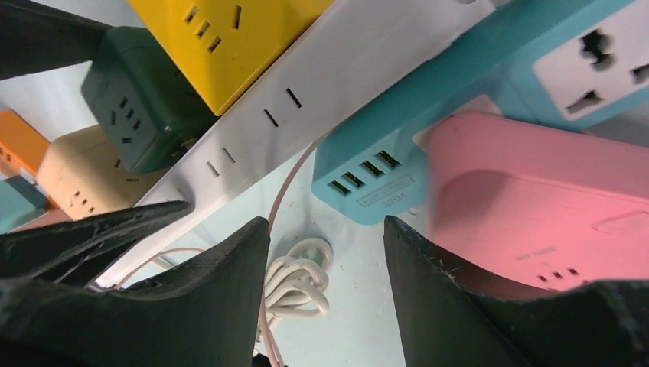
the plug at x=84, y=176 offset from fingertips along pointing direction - 3.9 centimeters.
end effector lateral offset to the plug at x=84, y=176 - 13.7 centimeters left.
